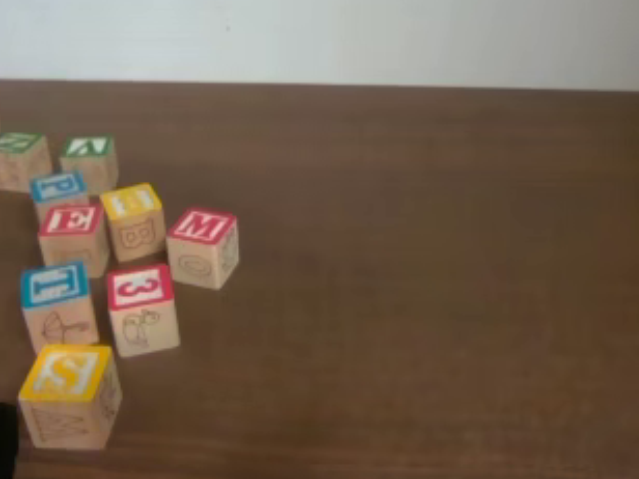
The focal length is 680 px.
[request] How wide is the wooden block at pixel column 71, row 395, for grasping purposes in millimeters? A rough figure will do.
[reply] Maybe 42mm.
